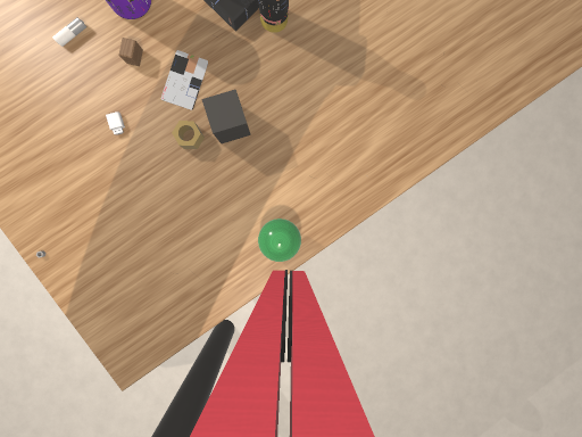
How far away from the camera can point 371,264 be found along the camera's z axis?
113.5 centimetres

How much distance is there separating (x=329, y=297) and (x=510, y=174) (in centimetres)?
106.0

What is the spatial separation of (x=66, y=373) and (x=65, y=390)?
76 millimetres

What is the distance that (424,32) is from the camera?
1.371ft

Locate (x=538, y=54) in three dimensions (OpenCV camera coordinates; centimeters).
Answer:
(43.9, -29.2, 42.9)

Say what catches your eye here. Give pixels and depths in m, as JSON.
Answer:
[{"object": "block", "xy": [226, 116], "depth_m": 0.351}, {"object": "ball", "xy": [280, 240], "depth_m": 0.341}, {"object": "plug", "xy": [115, 123], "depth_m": 0.384}, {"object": "card", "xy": [184, 80], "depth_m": 0.397}, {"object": "nut", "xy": [181, 132], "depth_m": 0.388}, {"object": "battery", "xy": [69, 32], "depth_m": 0.376}]

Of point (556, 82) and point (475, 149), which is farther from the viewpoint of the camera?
point (475, 149)

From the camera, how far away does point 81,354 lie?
107.0cm

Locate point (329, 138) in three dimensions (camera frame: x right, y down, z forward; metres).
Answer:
(0.065, -0.136, 0.411)

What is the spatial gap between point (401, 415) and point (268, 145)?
1413mm

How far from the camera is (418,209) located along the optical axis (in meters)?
1.145

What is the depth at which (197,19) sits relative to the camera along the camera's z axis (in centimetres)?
39.8

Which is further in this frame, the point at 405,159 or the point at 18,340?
the point at 18,340

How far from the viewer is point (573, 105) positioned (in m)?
1.182

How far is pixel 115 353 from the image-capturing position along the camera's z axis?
1.295 ft

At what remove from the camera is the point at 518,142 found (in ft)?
3.834

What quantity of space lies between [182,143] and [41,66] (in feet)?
0.856

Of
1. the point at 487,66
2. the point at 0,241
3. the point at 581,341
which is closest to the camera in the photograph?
the point at 487,66
